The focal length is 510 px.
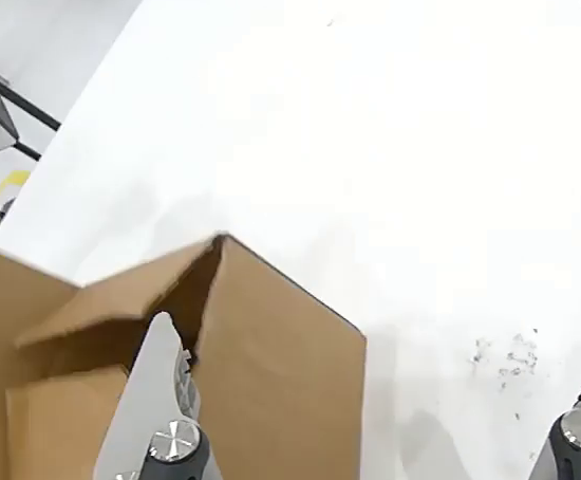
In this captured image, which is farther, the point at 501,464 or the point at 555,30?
the point at 555,30

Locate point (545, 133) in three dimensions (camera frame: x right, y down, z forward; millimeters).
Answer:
(102, -45, 201)

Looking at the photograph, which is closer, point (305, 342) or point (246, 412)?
point (246, 412)

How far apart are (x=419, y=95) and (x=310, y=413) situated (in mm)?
175

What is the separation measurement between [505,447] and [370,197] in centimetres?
13.8

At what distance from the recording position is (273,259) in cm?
27.8

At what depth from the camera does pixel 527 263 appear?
0.178 meters

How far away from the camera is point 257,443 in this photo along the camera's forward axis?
0.148m

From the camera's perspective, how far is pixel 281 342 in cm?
16.6

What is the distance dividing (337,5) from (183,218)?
0.590 feet

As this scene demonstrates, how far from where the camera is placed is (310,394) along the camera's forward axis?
0.172 meters

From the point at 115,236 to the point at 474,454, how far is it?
0.319 meters

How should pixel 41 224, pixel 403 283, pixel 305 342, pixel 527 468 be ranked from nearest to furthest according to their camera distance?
pixel 527 468 < pixel 305 342 < pixel 403 283 < pixel 41 224

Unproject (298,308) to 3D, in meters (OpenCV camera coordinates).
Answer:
(0.000, 0.023, 0.177)

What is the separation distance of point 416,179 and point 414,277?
5.2 centimetres

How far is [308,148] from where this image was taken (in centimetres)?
30.5

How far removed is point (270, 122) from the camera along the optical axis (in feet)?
1.138

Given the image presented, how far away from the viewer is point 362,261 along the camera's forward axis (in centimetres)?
23.4

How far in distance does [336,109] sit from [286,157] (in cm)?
4.0

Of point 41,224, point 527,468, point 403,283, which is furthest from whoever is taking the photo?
point 41,224

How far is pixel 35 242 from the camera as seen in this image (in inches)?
19.59

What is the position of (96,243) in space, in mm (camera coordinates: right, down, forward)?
(-146, 5, 418)

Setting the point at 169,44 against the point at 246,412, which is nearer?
the point at 246,412
